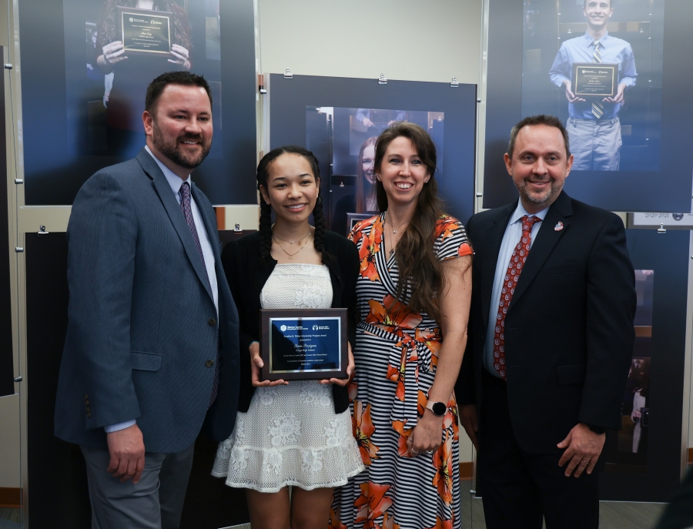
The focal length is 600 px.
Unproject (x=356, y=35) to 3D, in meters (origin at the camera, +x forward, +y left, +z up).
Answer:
(3.94, -0.07, 1.51)

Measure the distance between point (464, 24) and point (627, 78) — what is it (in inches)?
58.6

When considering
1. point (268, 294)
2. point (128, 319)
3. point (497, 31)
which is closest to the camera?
point (128, 319)

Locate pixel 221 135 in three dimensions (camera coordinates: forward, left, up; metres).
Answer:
(2.64, 0.55, 0.57)

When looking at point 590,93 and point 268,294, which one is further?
point 590,93

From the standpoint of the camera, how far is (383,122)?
288cm

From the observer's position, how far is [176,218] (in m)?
1.97

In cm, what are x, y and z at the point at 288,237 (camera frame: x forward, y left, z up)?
(232, 23, 10)

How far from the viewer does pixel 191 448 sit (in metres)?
2.20

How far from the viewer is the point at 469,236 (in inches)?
103

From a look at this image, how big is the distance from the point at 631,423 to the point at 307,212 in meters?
2.16

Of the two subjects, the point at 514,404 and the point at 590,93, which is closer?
the point at 514,404

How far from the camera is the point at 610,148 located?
2926mm

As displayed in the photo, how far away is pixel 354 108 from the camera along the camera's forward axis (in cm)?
286

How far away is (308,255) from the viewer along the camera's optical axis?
228cm

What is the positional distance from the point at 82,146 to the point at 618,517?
11.3 ft

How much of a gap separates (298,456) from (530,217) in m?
1.32

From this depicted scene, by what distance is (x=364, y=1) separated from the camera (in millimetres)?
3924

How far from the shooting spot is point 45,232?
96.5 inches

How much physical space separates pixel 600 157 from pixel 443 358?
1.41 metres

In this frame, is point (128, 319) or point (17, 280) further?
point (17, 280)

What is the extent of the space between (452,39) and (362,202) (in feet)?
5.99

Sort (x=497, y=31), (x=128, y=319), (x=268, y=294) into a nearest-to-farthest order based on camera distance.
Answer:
(x=128, y=319)
(x=268, y=294)
(x=497, y=31)
